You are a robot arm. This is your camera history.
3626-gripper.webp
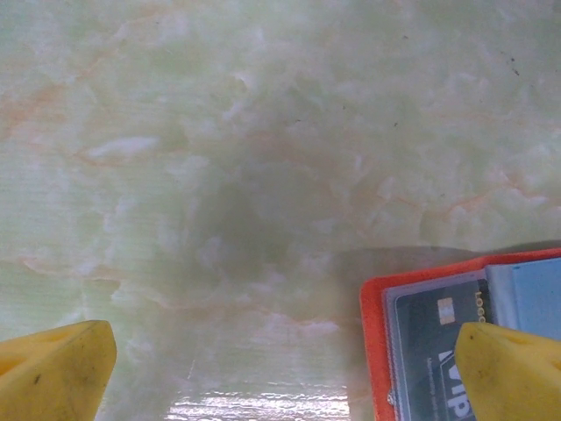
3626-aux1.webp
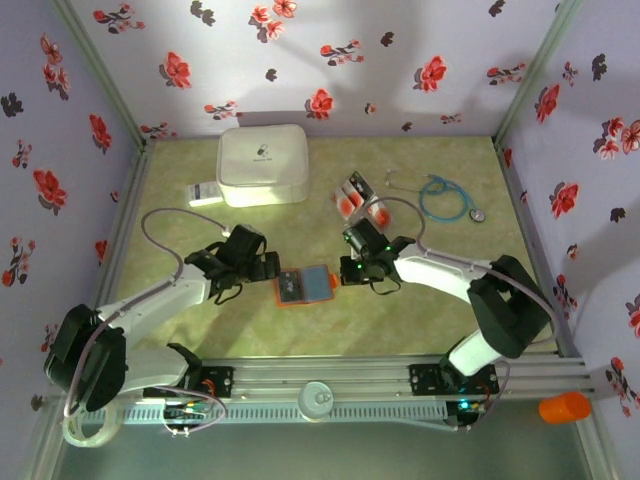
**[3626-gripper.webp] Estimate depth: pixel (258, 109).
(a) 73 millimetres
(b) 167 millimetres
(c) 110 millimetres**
b

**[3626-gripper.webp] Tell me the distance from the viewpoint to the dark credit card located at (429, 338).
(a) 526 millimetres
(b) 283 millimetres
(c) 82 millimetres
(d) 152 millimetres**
d

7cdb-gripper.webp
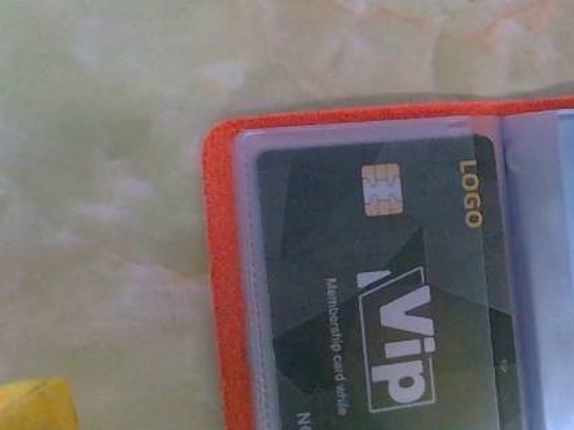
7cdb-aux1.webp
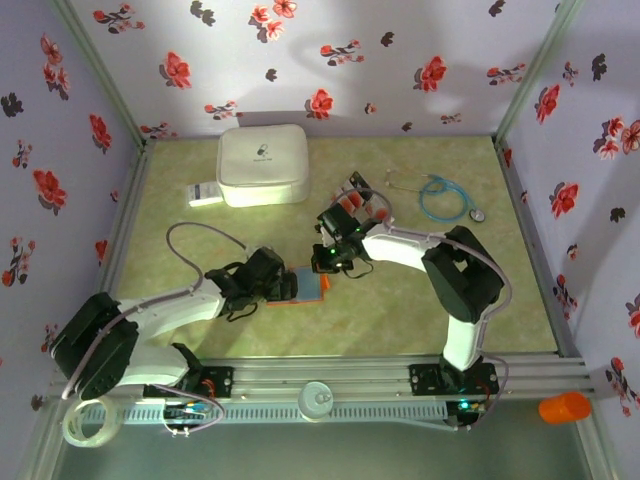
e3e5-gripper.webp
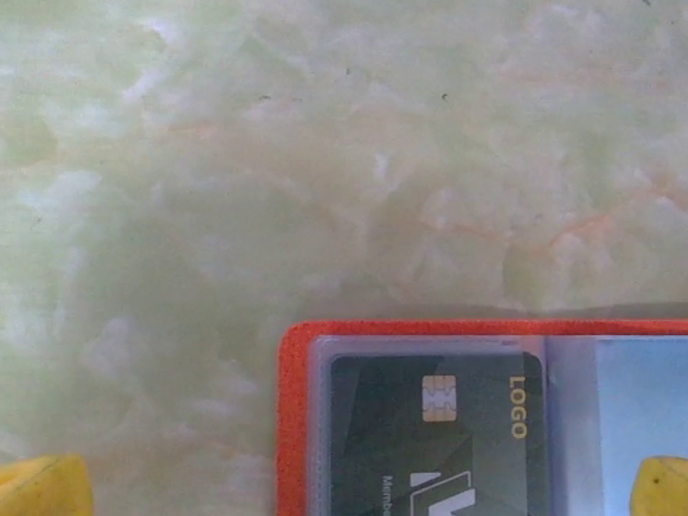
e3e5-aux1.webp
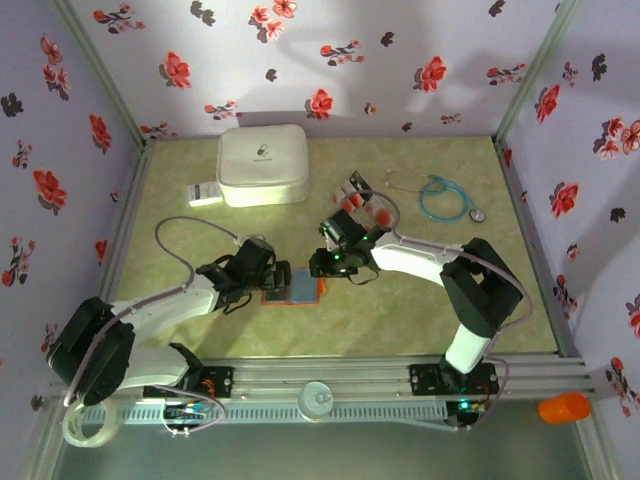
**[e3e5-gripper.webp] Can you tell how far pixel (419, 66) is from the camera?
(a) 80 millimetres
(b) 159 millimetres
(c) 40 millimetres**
b

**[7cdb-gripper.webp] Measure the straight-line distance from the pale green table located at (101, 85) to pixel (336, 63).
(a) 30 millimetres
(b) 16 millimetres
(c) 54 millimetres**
c

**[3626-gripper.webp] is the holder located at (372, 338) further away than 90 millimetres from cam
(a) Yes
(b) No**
a

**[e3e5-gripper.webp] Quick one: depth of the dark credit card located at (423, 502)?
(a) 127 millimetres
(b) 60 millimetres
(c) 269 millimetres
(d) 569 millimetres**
a

